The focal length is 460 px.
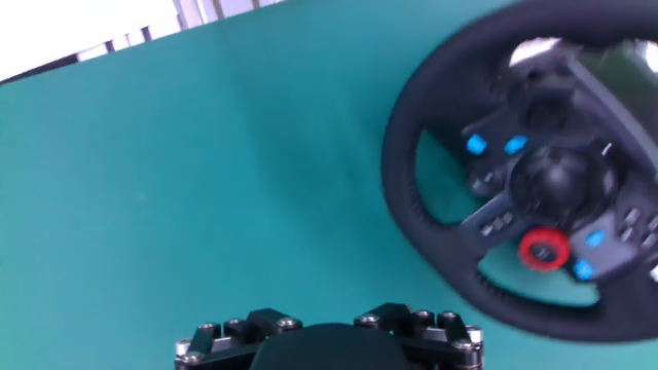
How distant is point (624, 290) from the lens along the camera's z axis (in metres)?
0.358

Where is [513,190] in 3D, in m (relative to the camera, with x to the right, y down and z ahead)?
(0.142, -0.001, 0.365)

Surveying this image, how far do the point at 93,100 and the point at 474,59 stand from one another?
382 mm

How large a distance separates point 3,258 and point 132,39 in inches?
10.25

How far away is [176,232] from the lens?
1.599ft

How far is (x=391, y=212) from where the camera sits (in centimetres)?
41.0

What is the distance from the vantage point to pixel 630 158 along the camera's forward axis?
37.9 centimetres

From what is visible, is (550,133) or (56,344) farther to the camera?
(56,344)

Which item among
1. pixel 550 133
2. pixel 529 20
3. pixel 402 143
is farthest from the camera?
pixel 402 143

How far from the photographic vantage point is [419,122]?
0.357 m

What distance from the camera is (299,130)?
1.632 feet

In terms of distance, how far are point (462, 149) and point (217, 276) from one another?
28.0cm

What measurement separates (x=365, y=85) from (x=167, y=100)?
0.210m

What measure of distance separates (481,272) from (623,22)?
0.233m

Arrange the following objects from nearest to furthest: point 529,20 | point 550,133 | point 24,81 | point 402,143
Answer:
point 529,20 < point 550,133 < point 402,143 < point 24,81

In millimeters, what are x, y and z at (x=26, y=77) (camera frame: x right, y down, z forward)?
(-314, -117, 476)

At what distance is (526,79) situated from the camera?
333 mm

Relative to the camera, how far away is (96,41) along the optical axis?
483 mm

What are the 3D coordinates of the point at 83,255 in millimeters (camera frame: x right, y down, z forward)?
(-256, 66, 480)

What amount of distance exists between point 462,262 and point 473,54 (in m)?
0.184

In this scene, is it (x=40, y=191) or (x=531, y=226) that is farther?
(x=40, y=191)

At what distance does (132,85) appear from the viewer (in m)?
0.484

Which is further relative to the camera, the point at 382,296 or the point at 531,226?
the point at 382,296
